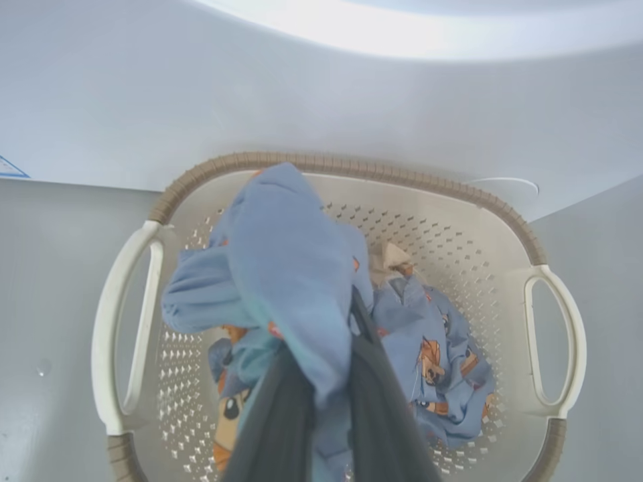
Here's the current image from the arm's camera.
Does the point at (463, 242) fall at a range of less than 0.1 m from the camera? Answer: no
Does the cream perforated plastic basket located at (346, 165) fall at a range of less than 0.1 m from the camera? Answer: no
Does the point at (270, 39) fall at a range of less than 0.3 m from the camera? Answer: yes
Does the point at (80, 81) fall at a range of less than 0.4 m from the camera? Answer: yes
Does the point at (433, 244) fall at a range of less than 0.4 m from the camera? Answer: yes
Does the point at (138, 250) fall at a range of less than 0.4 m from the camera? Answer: yes
